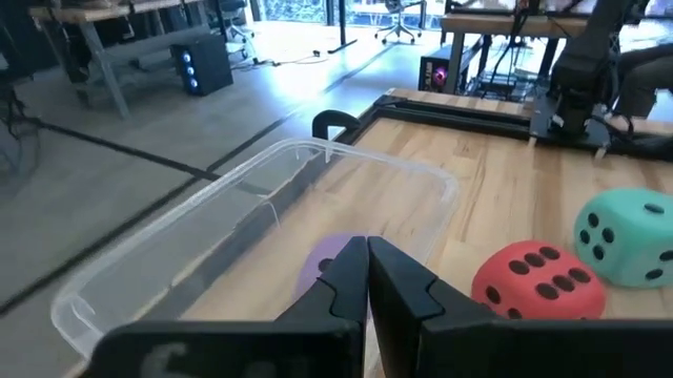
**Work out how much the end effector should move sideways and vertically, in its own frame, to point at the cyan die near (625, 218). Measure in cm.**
Right: 28.1 cm, down: 8.7 cm.

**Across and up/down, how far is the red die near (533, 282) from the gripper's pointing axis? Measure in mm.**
Right: 152 mm, down: 111 mm.

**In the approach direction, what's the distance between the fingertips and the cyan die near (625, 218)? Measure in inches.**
8.6 in.

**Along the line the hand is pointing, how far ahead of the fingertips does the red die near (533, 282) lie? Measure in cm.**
14.3 cm.

